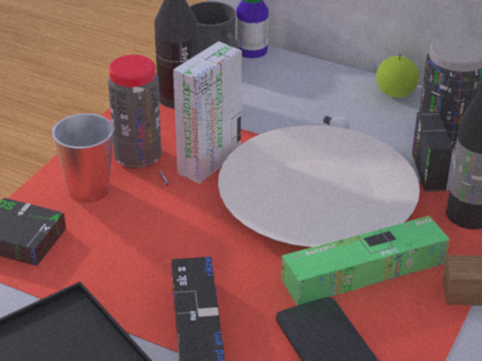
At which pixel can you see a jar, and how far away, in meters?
[135,111], 1.324 meters

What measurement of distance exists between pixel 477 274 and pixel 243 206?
0.30 metres

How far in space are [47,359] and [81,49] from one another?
2.10m

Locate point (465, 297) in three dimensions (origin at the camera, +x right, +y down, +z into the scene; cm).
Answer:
(25.3, 13.2, 117.6)

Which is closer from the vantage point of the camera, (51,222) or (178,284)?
(178,284)

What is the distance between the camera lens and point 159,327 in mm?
1154

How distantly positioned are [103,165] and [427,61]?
45.0 cm

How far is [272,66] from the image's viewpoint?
1600 mm

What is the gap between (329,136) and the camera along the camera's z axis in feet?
4.65

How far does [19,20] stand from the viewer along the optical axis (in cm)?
325.3

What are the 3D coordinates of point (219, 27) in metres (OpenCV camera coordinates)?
(-0.032, -0.226, 1.535)

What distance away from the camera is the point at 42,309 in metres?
1.17

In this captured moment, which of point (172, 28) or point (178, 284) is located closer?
point (178, 284)

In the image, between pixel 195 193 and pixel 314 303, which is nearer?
pixel 314 303

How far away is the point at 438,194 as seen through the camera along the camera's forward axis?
4.418ft

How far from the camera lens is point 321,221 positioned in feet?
4.25

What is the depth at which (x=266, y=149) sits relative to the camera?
1398 millimetres

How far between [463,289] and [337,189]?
0.24 m
